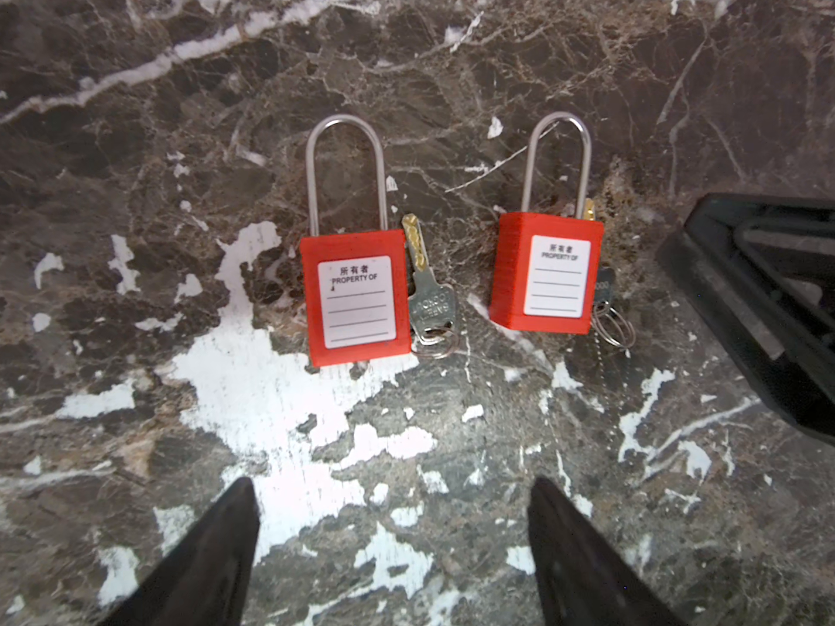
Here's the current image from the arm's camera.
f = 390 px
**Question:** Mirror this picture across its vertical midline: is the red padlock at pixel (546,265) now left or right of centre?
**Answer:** left

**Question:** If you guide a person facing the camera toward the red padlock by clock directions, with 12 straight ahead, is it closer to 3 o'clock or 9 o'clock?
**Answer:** 9 o'clock

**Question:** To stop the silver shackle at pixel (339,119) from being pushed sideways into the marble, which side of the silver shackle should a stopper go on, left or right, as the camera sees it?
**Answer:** left

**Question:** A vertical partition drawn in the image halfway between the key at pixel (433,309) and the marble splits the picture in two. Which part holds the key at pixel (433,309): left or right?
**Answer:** right

